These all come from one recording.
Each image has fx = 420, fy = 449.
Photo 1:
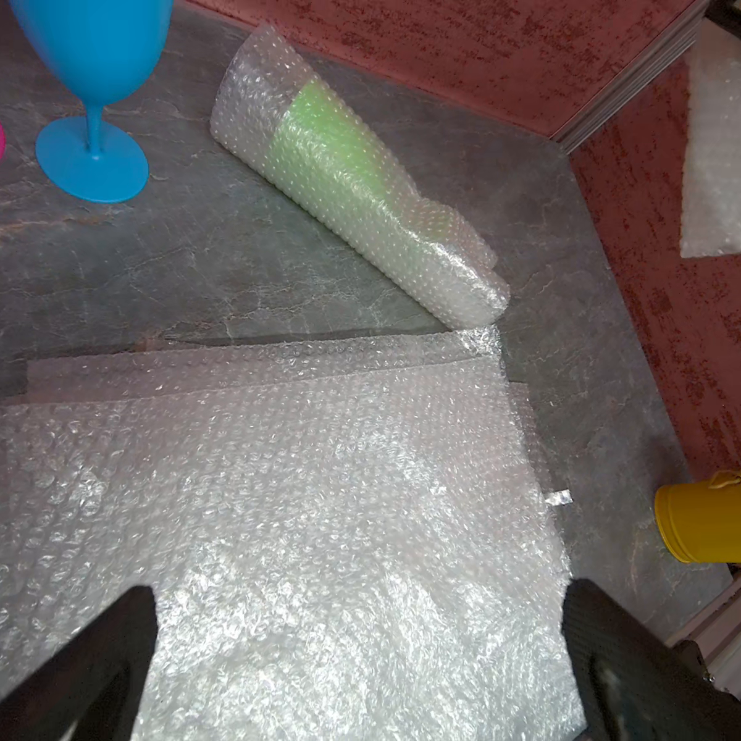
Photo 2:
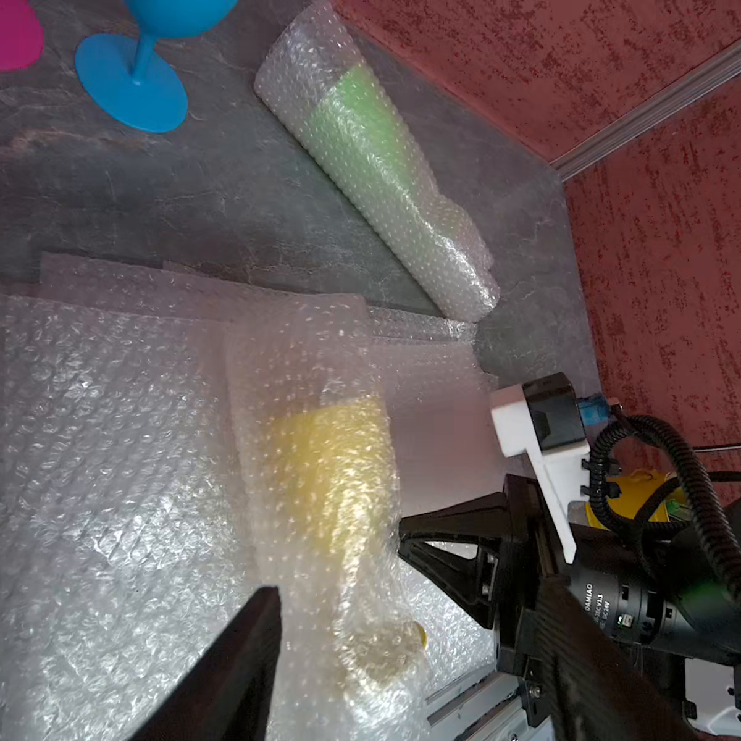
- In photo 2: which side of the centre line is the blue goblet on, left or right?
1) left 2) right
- 1) left
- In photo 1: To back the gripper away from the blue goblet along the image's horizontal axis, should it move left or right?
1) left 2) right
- 2) right
